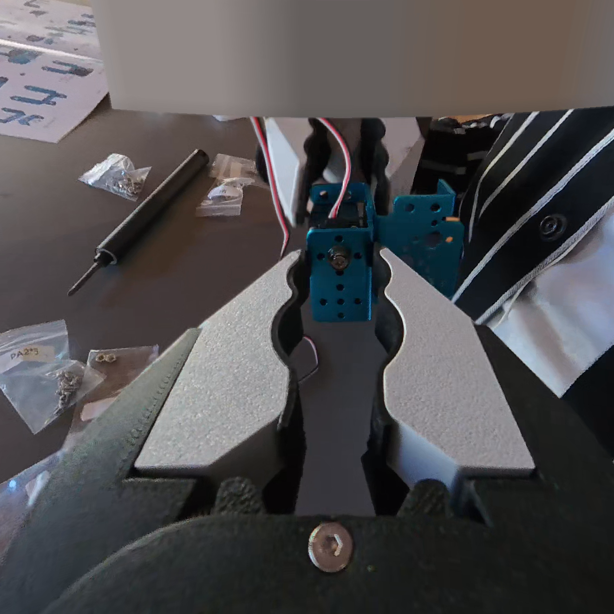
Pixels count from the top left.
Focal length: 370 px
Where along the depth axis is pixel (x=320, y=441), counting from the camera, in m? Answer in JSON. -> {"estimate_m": 0.221}
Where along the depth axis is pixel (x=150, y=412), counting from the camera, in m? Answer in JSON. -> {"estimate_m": 0.078}
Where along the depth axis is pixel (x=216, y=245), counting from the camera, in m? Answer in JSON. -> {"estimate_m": 0.314}
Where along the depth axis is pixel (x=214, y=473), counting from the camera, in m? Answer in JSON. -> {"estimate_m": 0.067}
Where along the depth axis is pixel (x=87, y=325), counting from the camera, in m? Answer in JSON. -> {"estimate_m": 0.259}
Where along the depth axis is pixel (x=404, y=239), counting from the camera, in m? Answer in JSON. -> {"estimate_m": 0.147}
